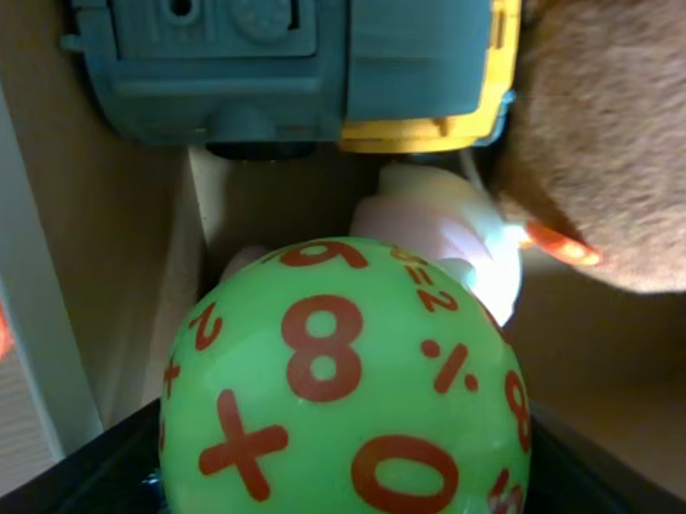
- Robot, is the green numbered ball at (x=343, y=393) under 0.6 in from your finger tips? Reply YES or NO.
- NO
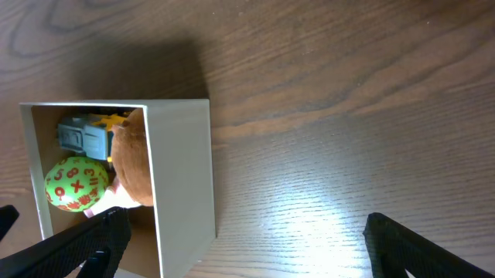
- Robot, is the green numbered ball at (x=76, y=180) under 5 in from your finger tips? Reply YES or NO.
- NO
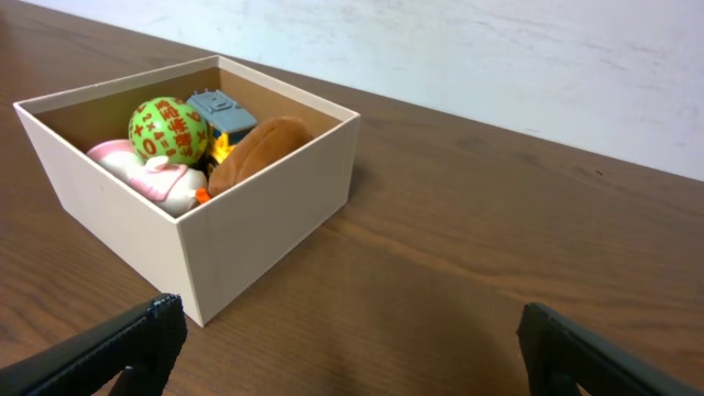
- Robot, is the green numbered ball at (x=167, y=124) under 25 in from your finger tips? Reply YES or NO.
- YES
